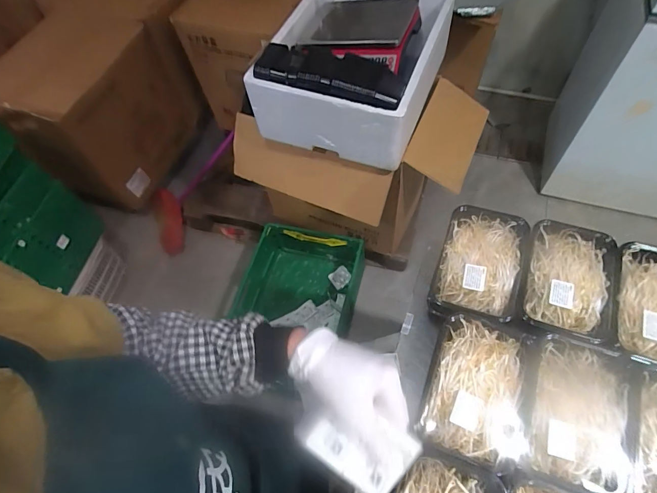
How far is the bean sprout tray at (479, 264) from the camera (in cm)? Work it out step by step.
Edge pixels: (469, 206), (446, 317)
Physical size ≈ 17.3 cm
Size in pixels = √((469 - 446)² + (317 - 206)²) = 113 px
Focal length ≈ 370 px
Distance = focal length · physical size / size in pixels = 370 · 17.3 / 113 = 56.6 cm
